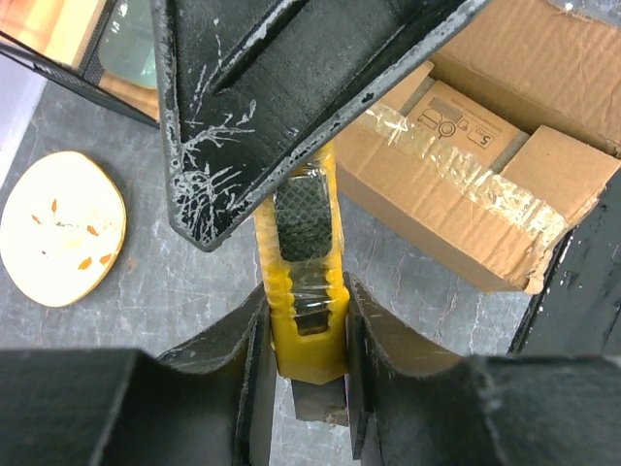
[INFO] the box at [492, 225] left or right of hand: right
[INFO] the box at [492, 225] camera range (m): 0.25
